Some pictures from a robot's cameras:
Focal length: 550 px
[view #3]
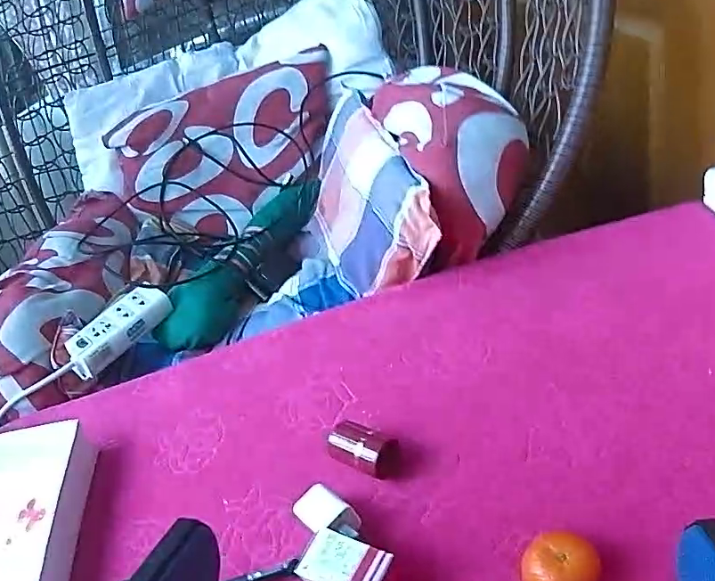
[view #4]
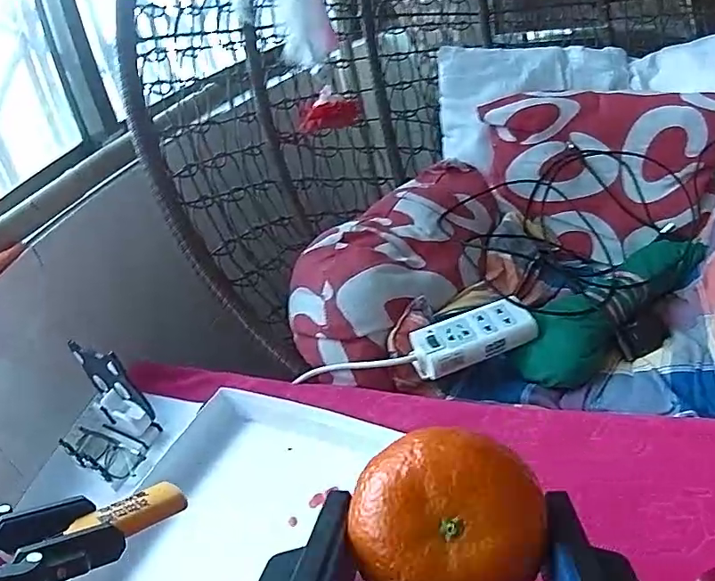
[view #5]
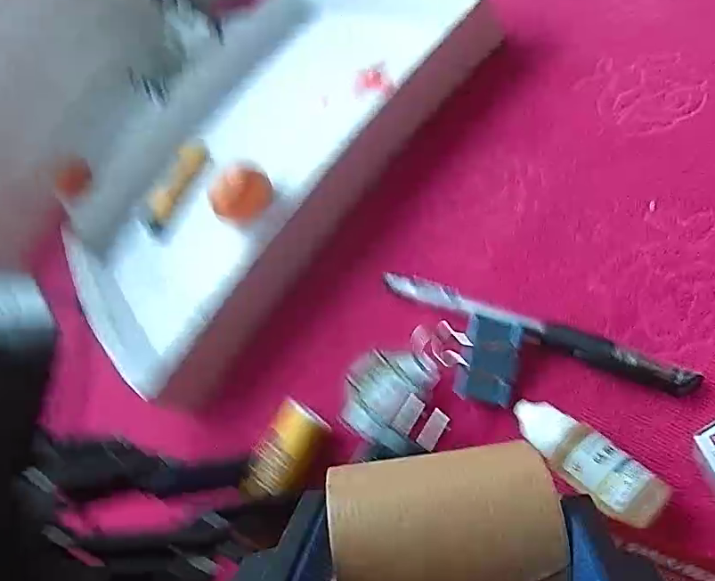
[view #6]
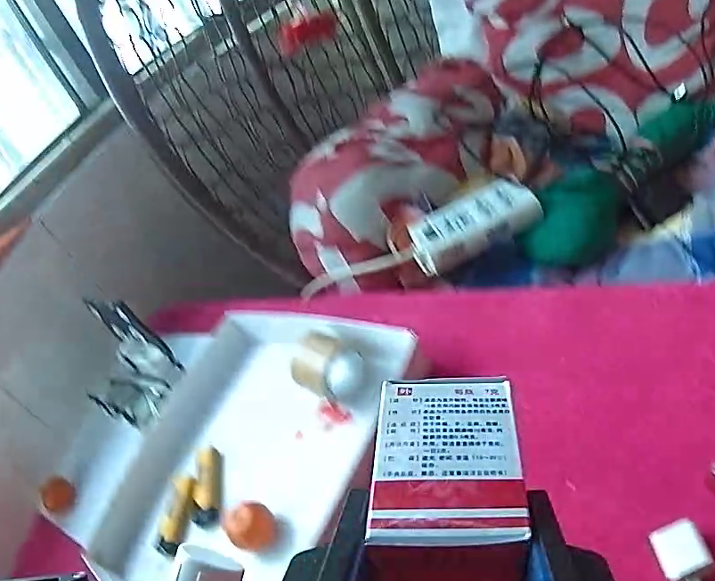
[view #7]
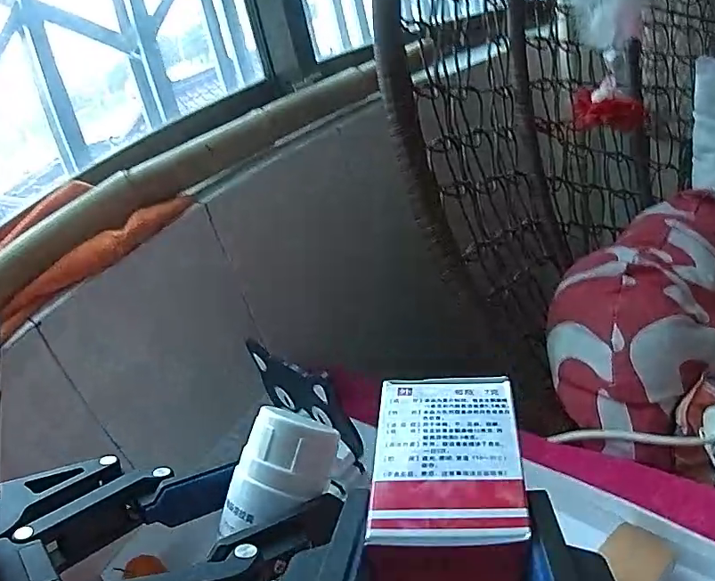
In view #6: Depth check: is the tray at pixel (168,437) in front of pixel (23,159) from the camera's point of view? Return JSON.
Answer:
{"value": true}
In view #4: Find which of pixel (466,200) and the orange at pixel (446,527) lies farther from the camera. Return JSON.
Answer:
{"value": "pixel (466,200)"}
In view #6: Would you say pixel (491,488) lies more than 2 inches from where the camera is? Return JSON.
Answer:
{"value": true}
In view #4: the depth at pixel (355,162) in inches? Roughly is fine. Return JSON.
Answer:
{"value_in": 33}
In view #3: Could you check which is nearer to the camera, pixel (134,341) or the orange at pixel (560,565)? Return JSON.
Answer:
{"value": "orange at pixel (560,565)"}
